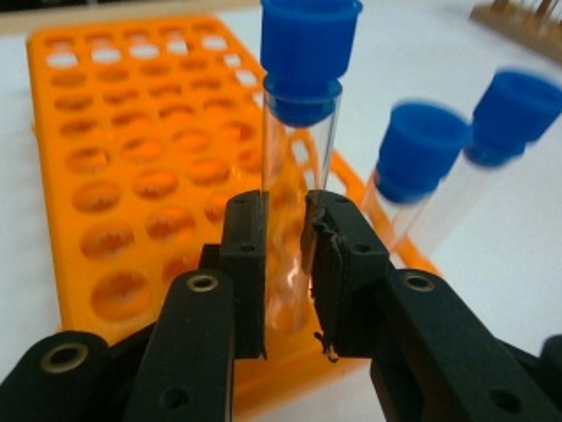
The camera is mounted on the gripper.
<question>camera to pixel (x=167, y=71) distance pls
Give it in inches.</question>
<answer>8.5 inches</answer>
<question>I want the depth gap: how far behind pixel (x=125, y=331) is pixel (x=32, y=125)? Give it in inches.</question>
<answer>5.1 inches</answer>
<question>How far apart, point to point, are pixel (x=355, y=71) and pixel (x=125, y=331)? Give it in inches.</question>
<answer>12.0 inches</answer>
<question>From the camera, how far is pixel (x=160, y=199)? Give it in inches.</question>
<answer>5.7 inches</answer>
